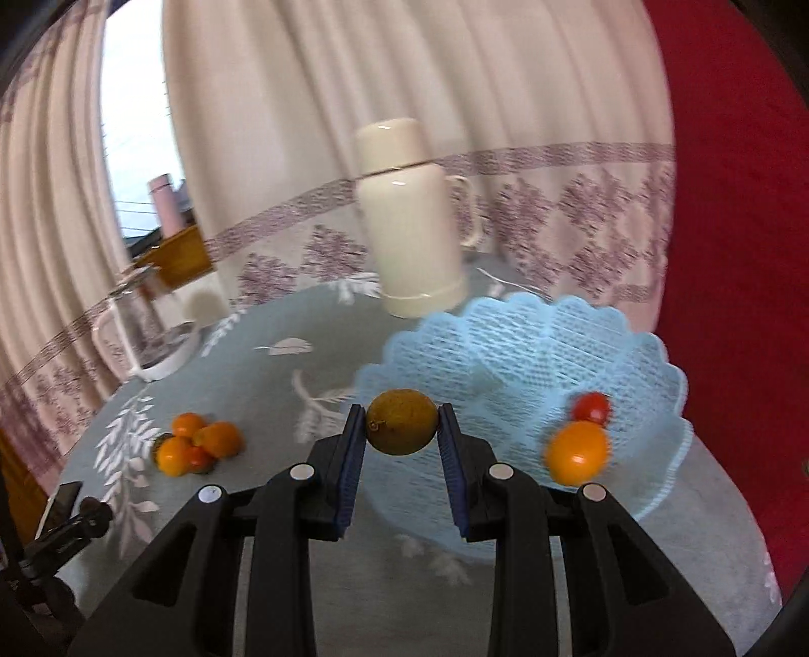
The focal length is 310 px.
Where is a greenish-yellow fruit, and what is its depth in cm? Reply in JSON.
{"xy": [401, 421], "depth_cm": 11.1}
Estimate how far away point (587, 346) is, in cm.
21.7
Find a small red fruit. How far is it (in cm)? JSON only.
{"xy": [592, 407], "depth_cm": 17.4}
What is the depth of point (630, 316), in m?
0.75
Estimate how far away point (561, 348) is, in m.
0.23
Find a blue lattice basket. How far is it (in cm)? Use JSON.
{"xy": [632, 354], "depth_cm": 17.9}
